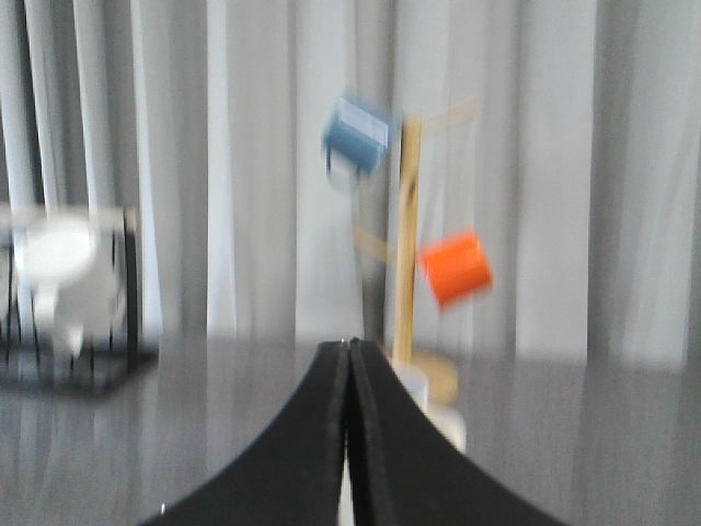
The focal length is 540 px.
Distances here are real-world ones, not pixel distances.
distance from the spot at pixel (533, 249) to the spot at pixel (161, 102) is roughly 0.57 metres
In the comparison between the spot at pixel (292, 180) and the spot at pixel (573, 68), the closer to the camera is the spot at pixel (573, 68).
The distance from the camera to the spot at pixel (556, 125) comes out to 0.70 metres.
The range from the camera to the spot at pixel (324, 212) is 0.77 metres.
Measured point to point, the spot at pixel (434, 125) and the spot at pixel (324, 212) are 0.19 metres apart.
